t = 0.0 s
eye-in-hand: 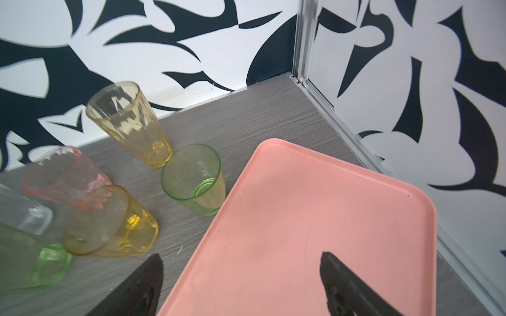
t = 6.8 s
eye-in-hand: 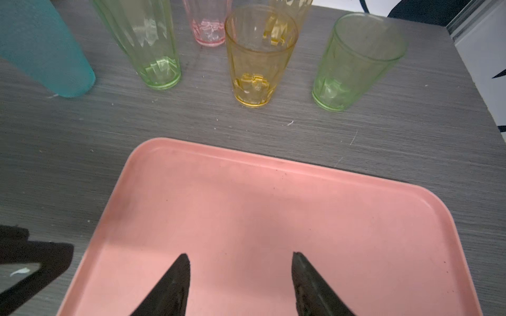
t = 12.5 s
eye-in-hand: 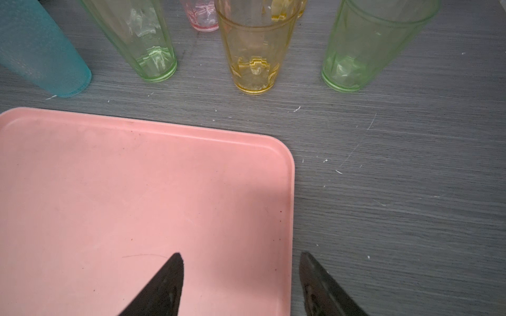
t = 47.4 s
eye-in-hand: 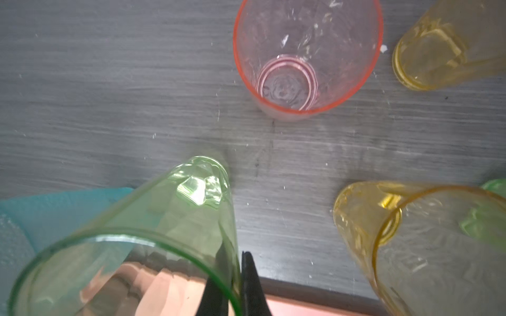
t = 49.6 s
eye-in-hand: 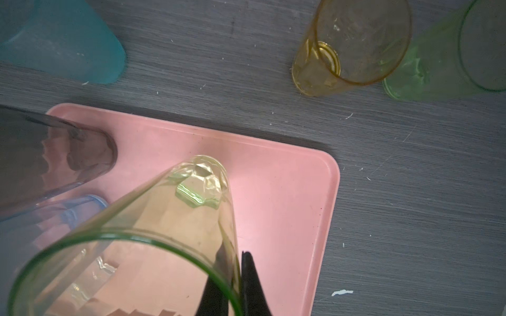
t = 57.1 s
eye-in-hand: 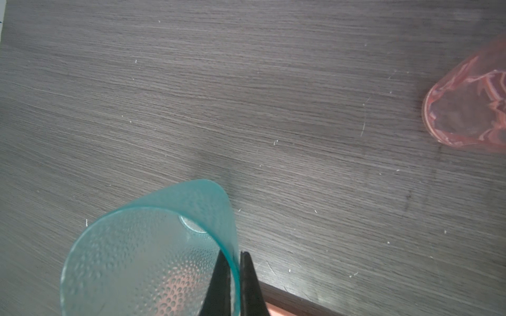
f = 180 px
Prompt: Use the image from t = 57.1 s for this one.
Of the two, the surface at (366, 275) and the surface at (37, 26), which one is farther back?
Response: The surface at (37, 26)

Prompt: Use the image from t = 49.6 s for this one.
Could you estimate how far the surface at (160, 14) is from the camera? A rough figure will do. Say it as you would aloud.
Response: Two hundred twenty millimetres

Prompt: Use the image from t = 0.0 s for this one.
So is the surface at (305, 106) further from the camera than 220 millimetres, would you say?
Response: Yes

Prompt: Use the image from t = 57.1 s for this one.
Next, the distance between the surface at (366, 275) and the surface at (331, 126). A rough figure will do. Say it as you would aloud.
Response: One hundred thirty-five millimetres

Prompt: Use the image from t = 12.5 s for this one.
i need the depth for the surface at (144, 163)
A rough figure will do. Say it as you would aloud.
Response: Two hundred seven millimetres

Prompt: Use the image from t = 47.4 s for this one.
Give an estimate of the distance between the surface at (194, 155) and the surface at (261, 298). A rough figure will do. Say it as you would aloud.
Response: One hundred sixty-five millimetres

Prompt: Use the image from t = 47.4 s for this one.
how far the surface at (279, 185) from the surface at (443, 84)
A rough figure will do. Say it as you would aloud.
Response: One hundred sixty-four millimetres

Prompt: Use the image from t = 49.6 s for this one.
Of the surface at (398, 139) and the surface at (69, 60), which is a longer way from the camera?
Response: The surface at (398, 139)

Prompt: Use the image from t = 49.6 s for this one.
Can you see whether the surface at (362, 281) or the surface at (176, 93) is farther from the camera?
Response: The surface at (362, 281)

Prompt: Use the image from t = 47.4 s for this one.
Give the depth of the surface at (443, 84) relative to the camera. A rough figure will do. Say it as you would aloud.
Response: One hundred fifty-one millimetres

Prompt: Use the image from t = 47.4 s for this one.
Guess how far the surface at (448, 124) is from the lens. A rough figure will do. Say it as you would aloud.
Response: One hundred seventy-four millimetres

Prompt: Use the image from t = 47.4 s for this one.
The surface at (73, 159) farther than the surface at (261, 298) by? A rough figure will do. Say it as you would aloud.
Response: One hundred sixty-six millimetres

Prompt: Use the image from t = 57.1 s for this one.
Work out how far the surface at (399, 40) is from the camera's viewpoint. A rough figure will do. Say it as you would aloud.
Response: One hundred sixty-three millimetres

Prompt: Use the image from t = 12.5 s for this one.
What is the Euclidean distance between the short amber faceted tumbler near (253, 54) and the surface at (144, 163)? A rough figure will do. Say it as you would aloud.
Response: One hundred sixty-six millimetres

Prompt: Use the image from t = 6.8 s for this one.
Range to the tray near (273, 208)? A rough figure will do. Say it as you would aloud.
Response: Two hundred four millimetres

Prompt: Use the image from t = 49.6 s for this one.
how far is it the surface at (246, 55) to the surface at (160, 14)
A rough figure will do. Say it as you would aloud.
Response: One hundred fifteen millimetres

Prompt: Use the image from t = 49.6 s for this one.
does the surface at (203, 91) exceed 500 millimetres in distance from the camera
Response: No

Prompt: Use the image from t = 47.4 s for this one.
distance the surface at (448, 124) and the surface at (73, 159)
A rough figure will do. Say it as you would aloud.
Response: Four hundred twenty-seven millimetres

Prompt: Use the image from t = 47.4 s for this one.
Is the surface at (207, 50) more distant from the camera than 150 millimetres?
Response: Yes

